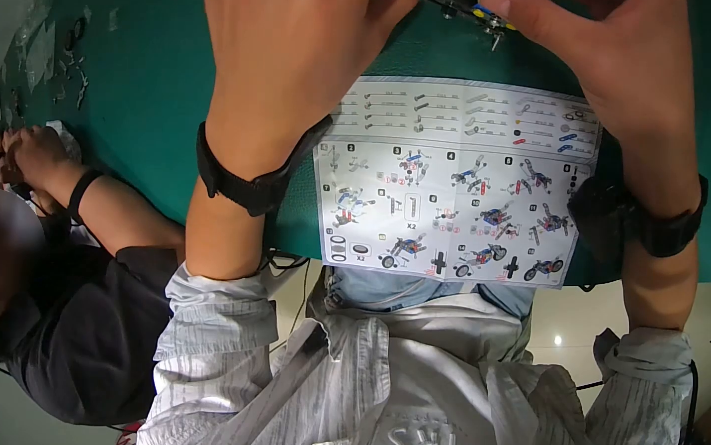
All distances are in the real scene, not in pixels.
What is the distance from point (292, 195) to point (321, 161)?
4.5 centimetres

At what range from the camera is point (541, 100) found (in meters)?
0.176

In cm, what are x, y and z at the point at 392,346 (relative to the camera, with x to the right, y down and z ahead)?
(4.3, 14.6, 34.0)

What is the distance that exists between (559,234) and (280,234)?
0.260 meters

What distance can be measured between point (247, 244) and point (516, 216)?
0.222 meters

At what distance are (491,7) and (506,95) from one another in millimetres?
95

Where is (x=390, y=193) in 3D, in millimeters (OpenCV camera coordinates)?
(28, -23, 244)

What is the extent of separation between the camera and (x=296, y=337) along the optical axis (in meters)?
0.311

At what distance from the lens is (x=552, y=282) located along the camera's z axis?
237mm

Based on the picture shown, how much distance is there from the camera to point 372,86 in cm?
21.0

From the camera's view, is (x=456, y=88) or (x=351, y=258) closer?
(x=456, y=88)

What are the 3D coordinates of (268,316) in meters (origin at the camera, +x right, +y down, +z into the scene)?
(-0.094, 0.101, 0.312)

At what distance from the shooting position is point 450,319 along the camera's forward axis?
38.7cm

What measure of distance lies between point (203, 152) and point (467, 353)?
395mm

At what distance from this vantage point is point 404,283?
1.320 feet

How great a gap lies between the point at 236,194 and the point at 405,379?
241mm

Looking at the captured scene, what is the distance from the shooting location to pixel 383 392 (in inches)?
9.98

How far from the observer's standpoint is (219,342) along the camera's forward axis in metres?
0.245

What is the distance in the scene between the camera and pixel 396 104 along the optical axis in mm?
211
